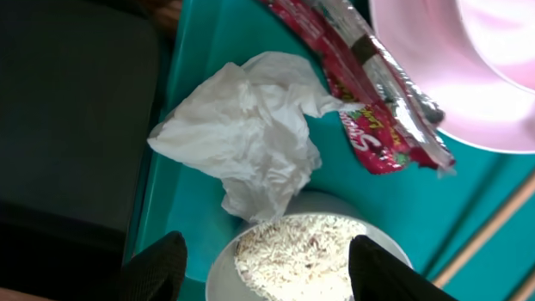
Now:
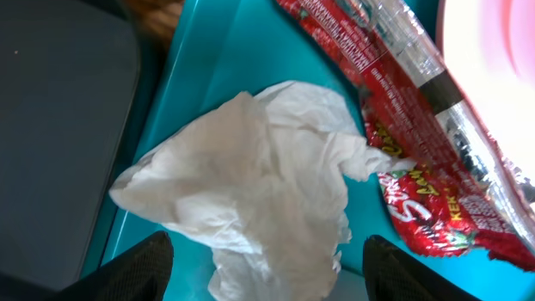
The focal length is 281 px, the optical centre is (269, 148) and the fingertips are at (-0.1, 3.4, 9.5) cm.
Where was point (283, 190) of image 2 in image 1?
[264, 128]
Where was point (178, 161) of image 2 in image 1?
[192, 113]
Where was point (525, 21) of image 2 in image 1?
out of view
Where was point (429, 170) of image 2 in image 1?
[372, 108]
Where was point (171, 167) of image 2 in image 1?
[187, 118]
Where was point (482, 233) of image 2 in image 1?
[412, 150]
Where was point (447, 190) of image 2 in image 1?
[388, 122]
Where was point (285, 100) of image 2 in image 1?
[263, 66]
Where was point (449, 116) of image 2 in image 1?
[370, 66]
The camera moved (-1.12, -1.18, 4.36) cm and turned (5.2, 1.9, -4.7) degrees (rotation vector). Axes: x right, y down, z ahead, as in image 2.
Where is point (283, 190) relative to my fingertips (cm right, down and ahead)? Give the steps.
Match in image 1: (264, 128)
Lens distortion: small
Without the rotation = (264, 128) rotated by (-5.2, -1.9, 4.7) degrees = (255, 153)
Disparity in y = 153 - 190 = -37 px
Pixels from centre = 153 - 148 = 5 px
Depth = (focal length * move down - pixels from centre * move ahead) / disparity = (281 * (-1.18) - 5 * 4.36) / (-37) = (-331.58 - 21.8) / (-37) = -353.38 / (-37) = 9.6 cm
Right of the camera = (x - centre x) * depth / focal length = (283 - 269) * 9.6 / 281 = 0.5 cm
Down from the camera = (y - centre y) * depth / focal length = (190 - 148) * 9.6 / 281 = 1.4 cm
Offset = (right, down, depth) - fingertips = (0.5, 1.4, 9.6) - (-0.1, 3.4, 9.5) = (0.6, -2.0, 0.1) cm
Would closing now pinch that exact spot? maybe
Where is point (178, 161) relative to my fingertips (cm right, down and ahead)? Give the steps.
Match in image 1: (192, 113)
Lens distortion: small
Without the rotation = (192, 113) rotated by (-5.2, -1.9, 4.7) degrees = (185, 132)
Disparity in y = 132 - 161 = -29 px
Pixels from centre = 132 - 148 = -16 px
Depth = (focal length * move down - pixels from centre * move ahead) / disparity = (281 * (-1.18) - (-16) * 4.36) / (-29) = (-331.58 - (-69.76)) / (-29) = -261.82 / (-29) = 9.0 cm
Right of the camera = (x - centre x) * depth / focal length = (178 - 269) * 9.0 / 281 = -2.9 cm
Down from the camera = (y - centre y) * depth / focal length = (161 - 148) * 9.0 / 281 = 0.4 cm
Offset = (right, down, depth) - fingertips = (-2.9, 0.4, 9.0) - (-0.1, 3.4, 9.5) = (-2.8, -3.0, -0.5) cm
Would closing now pinch that exact spot? no
